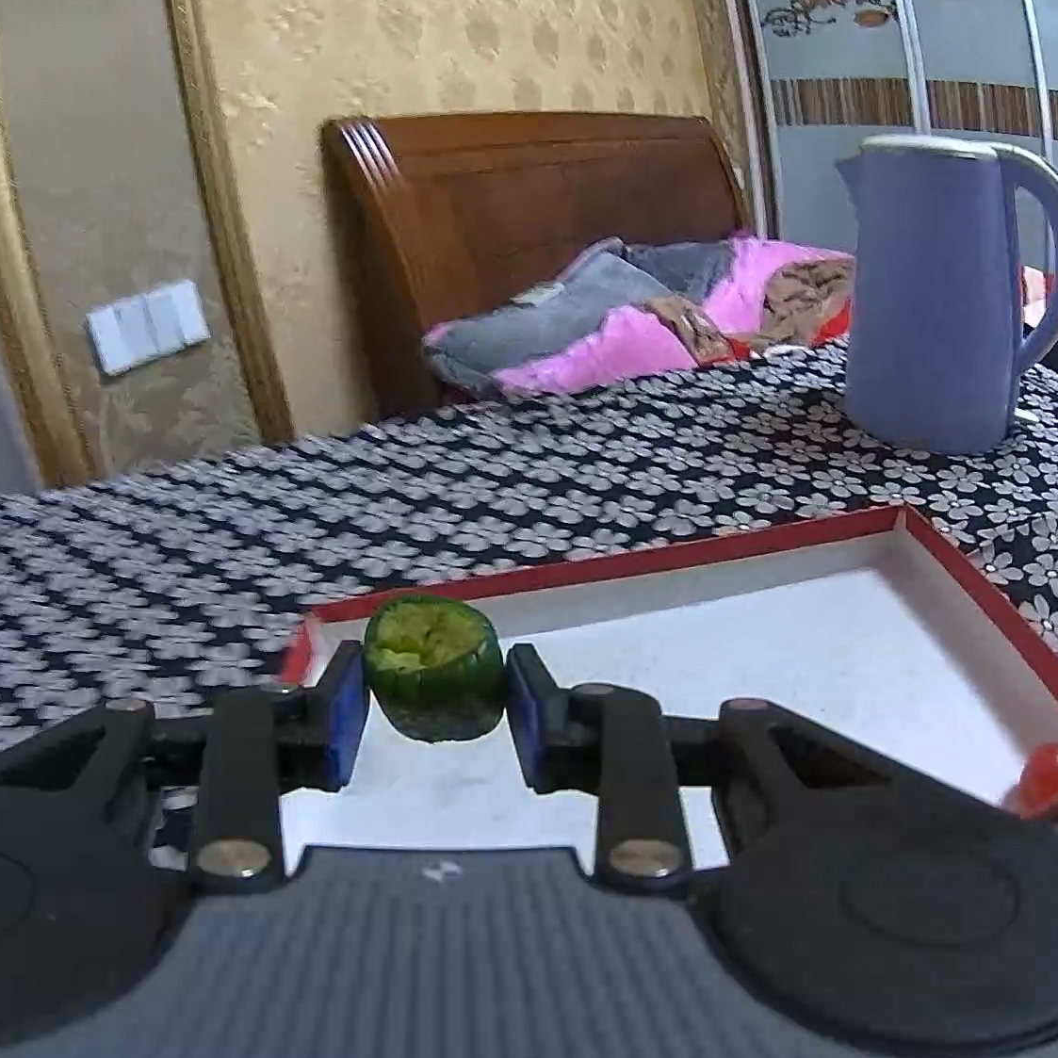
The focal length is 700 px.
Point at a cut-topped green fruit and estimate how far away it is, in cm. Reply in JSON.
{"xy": [431, 683], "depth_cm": 12.4}
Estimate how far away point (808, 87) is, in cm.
264.8
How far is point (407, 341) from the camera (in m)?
1.192
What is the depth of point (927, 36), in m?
2.126
